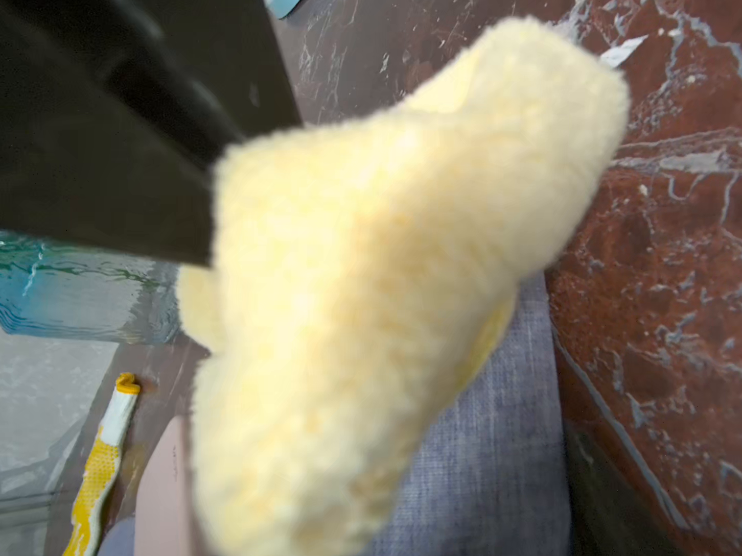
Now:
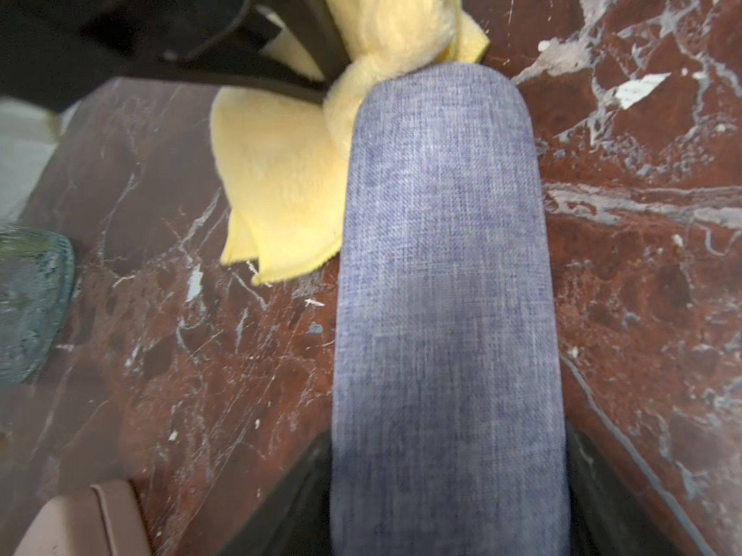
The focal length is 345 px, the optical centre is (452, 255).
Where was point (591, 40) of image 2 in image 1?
[579, 17]
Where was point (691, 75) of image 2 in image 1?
[666, 33]
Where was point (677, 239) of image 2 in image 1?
[642, 188]
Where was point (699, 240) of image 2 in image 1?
[662, 187]
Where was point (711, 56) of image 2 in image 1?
[687, 12]
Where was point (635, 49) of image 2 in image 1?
[618, 18]
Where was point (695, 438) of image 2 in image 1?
[645, 371]
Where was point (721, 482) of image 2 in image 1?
[666, 412]
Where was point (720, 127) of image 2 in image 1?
[690, 78]
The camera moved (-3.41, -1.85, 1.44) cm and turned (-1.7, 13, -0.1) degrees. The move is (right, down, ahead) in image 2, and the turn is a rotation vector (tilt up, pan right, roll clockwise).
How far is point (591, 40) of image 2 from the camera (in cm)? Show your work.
In image 1: (579, 17)
Lens distortion: small, but non-square pixels can throw off triangulation
Estimated depth ≈ 13.3 cm
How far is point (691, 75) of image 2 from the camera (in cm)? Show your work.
In image 1: (666, 33)
Lens distortion: small, but non-square pixels can throw off triangulation
Estimated depth ≈ 11.4 cm
